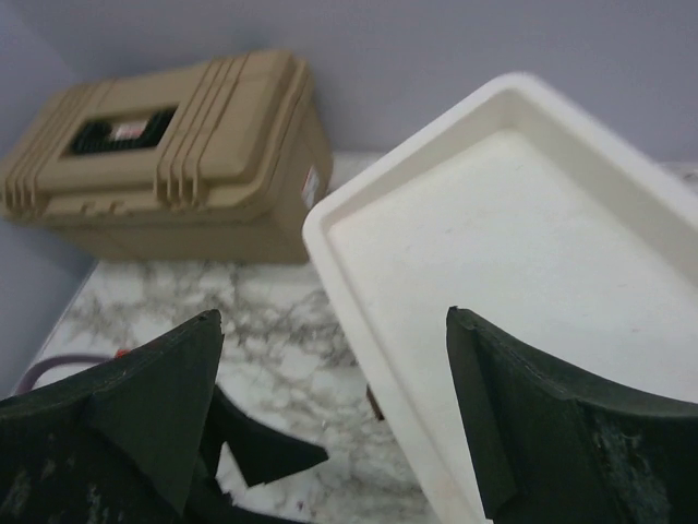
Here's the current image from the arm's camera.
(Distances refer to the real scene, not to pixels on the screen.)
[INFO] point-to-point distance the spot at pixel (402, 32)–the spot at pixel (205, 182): 28.5 cm
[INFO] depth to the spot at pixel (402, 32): 49.3 cm
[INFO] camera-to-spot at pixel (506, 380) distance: 9.4 cm
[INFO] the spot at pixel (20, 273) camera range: 70.9 cm
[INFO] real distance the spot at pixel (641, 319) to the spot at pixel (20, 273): 86.1 cm
